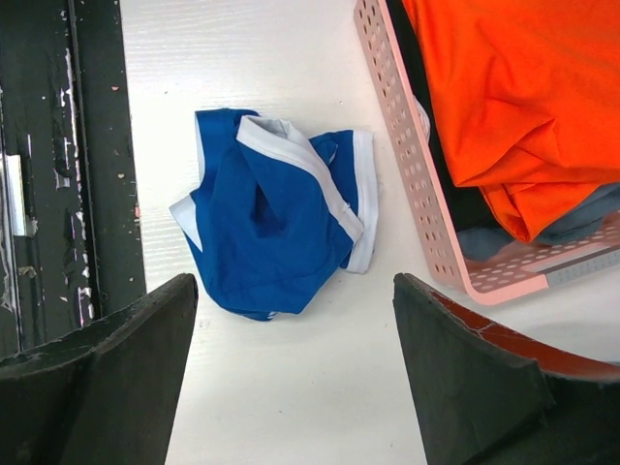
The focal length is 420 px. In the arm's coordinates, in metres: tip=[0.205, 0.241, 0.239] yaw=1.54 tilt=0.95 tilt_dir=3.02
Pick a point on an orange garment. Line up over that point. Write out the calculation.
Orange garment: at (567, 86)
Going straight down, the gripper lands at: (267, 267)
Gap right in the image ≈ 0.216 m
Gap up in the image ≈ 0.133 m
Image right, in the arm's axes = (cos(yaw), sin(yaw)) = (cos(1.54), sin(1.54)) = (0.031, 1.000)
Image up, in the arm's axes = (-sin(yaw), cos(yaw)) = (-1.000, 0.031)
Move = gap right × image right + gap up × image up = 0.216 × (0.031, 1.000) + 0.133 × (-1.000, 0.031) = (-0.126, 0.220) m
Goal = tip + move = (0.205, 0.241) + (-0.126, 0.220) = (0.079, 0.461) m
Length of the move = √((-0.126)² + 0.220²) = 0.254 m
Lined up to begin with (within 0.02 m)? 0.254 ≥ 0.02, so no
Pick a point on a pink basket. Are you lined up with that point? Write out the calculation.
Pink basket: at (530, 268)
Going straight down, the gripper lands at: (267, 267)
Gap right in the image ≈ 0.215 m
Gap up in the image ≈ -0.002 m
Image right, in the arm's axes = (cos(yaw), sin(yaw)) = (cos(1.54), sin(1.54)) = (0.031, 1.000)
Image up, in the arm's axes = (-sin(yaw), cos(yaw)) = (-1.000, 0.031)
Move = gap right × image right + gap up × image up = 0.215 × (0.031, 1.000) + (-0.002) × (-1.000, 0.031) = (0.009, 0.215) m
Goal = tip + move = (0.205, 0.241) + (0.009, 0.215) = (0.214, 0.456) m
Length of the move = √(0.009² + 0.215²) = 0.215 m
Lined up (within 0.02 m)? 0.215 ≥ 0.02, so no
